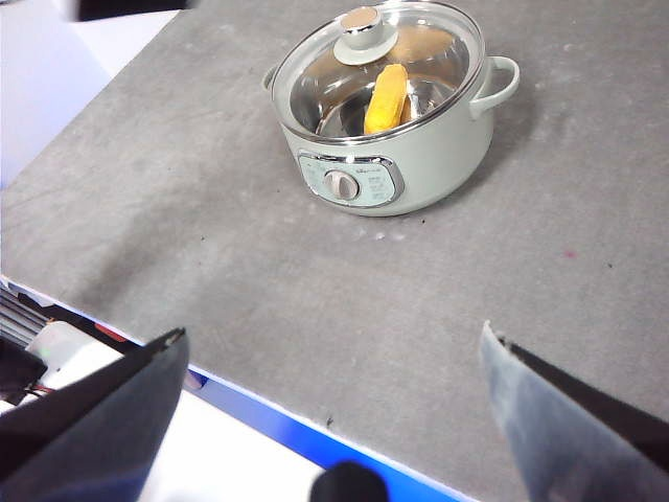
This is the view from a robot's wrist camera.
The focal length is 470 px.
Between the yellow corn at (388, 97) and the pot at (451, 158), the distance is 9.4 cm.
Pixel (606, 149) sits 53.5 cm from the camera.
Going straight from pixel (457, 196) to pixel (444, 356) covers 19.9 cm.
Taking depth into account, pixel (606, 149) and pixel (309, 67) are 35.6 cm apart.
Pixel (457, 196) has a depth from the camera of 55.8 cm.
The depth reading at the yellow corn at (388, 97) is 50.8 cm.
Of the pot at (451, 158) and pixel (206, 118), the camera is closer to the pot at (451, 158).
